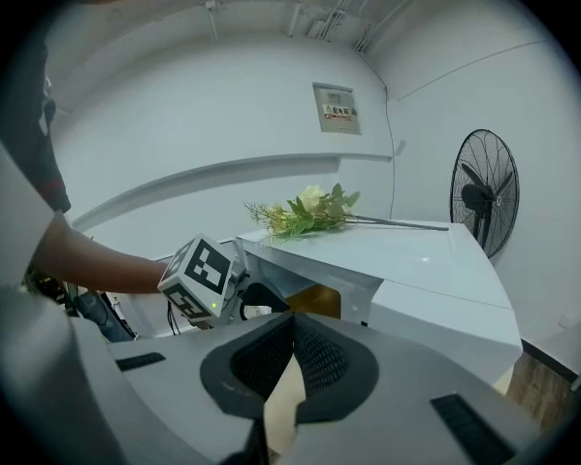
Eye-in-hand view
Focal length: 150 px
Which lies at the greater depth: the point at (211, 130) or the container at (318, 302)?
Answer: the point at (211, 130)
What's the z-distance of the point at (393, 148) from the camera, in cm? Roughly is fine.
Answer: 130 cm
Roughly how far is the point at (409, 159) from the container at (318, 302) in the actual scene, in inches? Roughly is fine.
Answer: 66 in
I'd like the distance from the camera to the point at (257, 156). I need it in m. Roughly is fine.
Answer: 1.10 m
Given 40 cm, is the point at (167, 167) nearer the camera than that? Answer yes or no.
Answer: no
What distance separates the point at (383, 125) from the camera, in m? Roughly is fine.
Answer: 1.26 m
